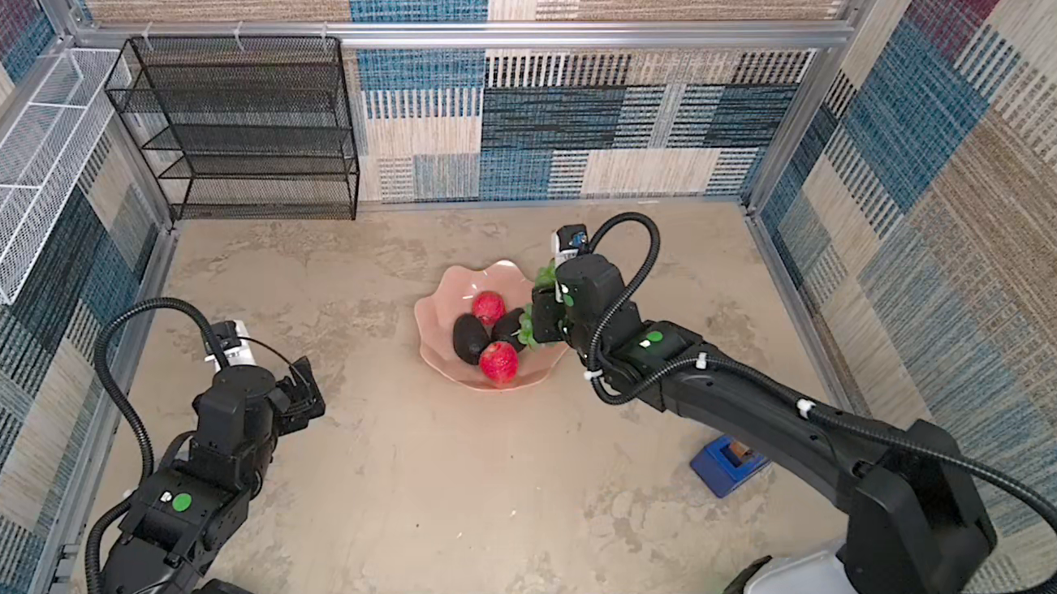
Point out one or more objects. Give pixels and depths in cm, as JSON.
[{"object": "black wire shelf rack", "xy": [226, 135], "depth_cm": 114.1}]
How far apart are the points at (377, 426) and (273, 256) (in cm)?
40.7
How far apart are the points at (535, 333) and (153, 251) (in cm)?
83.7
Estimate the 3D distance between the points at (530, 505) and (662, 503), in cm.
18.5
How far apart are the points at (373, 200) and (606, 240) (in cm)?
64.3
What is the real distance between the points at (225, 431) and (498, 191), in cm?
84.0
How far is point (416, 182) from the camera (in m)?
1.233
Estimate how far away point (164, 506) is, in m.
0.517
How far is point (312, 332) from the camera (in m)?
1.050
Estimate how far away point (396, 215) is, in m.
1.222
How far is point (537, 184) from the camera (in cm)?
124.8
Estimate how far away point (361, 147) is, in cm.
116.5
